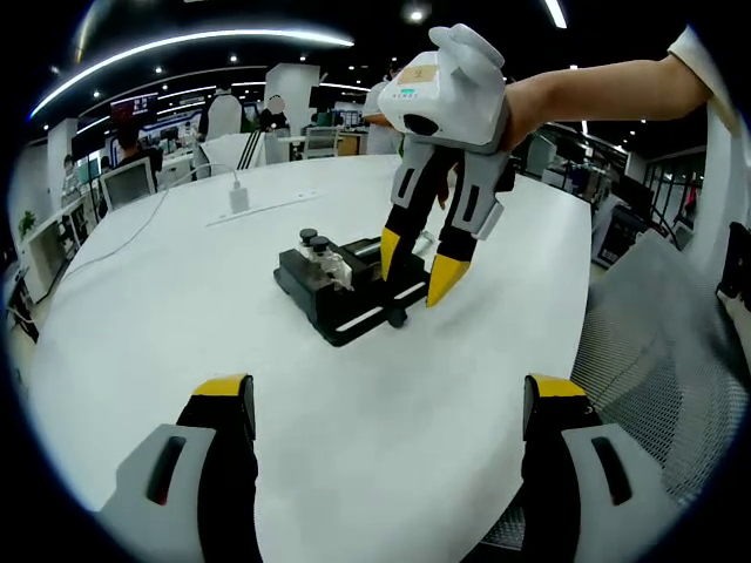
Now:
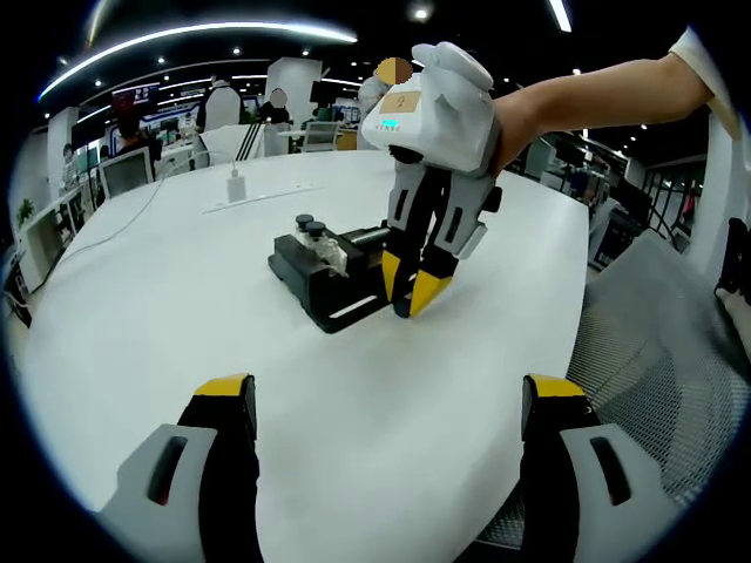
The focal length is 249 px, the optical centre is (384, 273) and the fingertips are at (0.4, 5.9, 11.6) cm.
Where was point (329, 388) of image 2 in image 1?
[336, 400]
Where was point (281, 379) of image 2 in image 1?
[285, 390]
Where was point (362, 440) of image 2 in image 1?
[368, 449]
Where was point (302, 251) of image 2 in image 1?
[307, 266]
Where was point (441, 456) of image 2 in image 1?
[446, 462]
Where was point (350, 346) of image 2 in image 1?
[357, 358]
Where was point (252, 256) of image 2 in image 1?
[257, 270]
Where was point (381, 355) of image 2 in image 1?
[388, 367]
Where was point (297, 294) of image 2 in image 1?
[304, 309]
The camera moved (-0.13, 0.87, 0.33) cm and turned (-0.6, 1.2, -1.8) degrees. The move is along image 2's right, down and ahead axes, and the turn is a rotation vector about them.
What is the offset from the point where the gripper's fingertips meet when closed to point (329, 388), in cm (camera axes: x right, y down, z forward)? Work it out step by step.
In image 1: (336, 400)
Lens distortion: too large to triangulate
Estimated depth ≈ 15.6 cm
Right of the camera ≈ -3.8 cm
Down from the camera ≈ 8.0 cm
From the fingertips = (right, down, depth) − fingertips = (-3.8, 8.0, 15.6) − (0.4, 5.9, 11.6) = (-4.2, 2.1, 4.0) cm
Between the fingers? no
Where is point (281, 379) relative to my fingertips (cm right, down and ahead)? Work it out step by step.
In image 1: (285, 390)
Lens distortion: too large to triangulate
Estimated depth ≈ 15.5 cm
Right of the camera ≈ -7.4 cm
Down from the camera ≈ 7.6 cm
From the fingertips = (right, down, depth) − fingertips = (-7.4, 7.6, 15.5) − (0.4, 5.9, 11.6) = (-7.8, 1.7, 3.9) cm
Between the fingers? no
